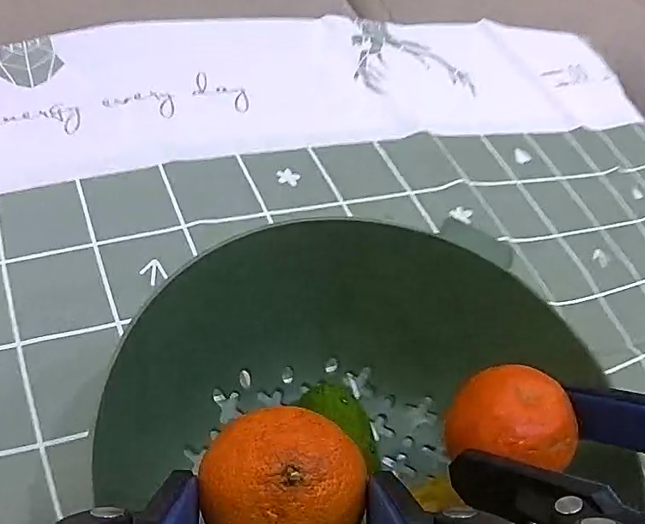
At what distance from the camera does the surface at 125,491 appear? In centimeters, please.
18.3
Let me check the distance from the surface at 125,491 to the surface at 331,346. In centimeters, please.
12.2
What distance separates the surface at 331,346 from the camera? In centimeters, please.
28.1
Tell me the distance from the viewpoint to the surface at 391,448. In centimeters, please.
27.7
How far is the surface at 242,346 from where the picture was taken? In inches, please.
10.1
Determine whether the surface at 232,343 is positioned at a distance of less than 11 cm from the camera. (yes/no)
No.
